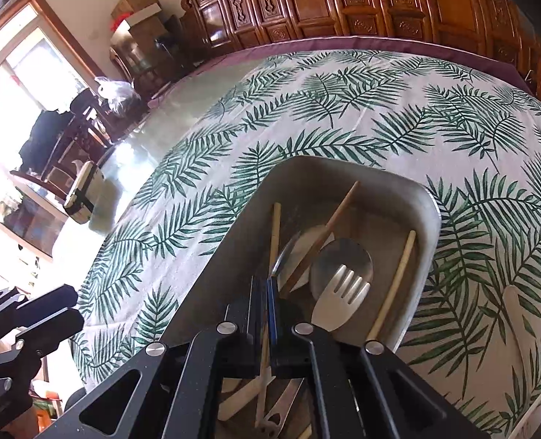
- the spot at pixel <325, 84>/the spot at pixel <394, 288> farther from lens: the spot at pixel <325, 84>
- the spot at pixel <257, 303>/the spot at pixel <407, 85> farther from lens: the spot at pixel <407, 85>
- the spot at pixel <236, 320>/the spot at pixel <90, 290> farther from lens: the spot at pixel <90, 290>
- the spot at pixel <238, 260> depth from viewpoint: 15.6 centimetres
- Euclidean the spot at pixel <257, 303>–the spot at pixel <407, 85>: 35.2 centimetres
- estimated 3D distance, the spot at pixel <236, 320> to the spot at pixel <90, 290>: 33.7 centimetres
